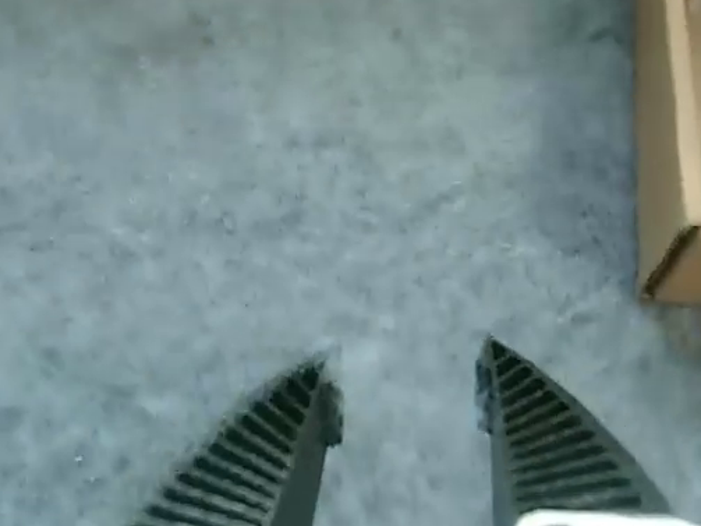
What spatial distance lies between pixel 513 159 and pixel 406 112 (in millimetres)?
43

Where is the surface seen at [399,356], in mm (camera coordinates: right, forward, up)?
(14, 182, -27)

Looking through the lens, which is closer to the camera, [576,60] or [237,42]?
[576,60]

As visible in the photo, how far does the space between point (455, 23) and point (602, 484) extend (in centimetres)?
20.2

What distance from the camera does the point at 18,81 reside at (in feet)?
0.834

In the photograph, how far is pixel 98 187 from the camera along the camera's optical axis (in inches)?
8.84

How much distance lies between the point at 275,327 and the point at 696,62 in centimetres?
17.3

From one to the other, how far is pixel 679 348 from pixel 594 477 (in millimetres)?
105

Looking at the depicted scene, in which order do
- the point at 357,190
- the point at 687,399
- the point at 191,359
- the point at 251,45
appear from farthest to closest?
the point at 251,45, the point at 357,190, the point at 191,359, the point at 687,399

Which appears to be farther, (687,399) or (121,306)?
(121,306)

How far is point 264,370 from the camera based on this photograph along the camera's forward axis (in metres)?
0.185

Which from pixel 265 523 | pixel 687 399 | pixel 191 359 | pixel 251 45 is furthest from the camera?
pixel 251 45

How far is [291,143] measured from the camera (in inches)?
8.84

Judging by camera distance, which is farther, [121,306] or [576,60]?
[576,60]

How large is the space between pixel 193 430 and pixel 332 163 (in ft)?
0.321

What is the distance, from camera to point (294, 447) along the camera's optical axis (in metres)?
0.101

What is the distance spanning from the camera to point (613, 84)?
22.2 cm

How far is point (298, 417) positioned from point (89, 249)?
0.132 meters

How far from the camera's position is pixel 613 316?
0.181m

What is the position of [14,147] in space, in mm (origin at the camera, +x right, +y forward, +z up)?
(-123, 238, 42)

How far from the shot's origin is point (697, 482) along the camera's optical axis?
0.514 feet

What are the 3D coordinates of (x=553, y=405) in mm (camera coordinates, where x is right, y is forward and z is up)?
(34, 104, -24)

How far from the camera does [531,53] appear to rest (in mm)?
233
